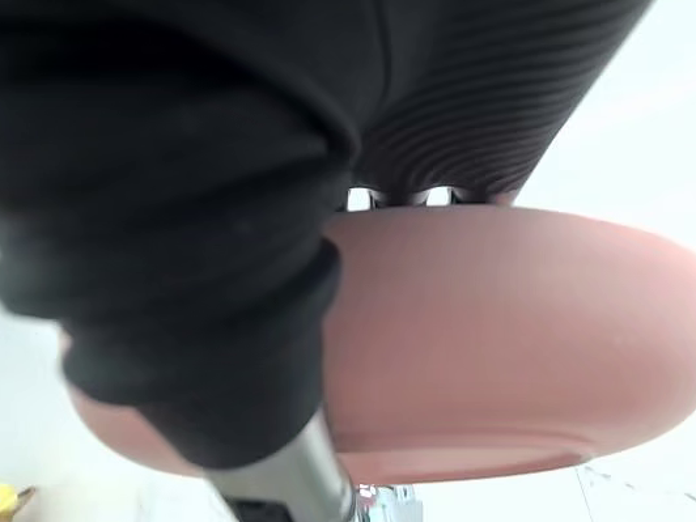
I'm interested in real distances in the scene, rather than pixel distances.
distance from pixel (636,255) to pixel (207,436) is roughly 0.091 meters
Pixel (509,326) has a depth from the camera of 0.077 meters.
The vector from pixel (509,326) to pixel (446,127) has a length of 0.040 meters.
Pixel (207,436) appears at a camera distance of 0.062 meters.
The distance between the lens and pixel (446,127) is 0.076 meters.
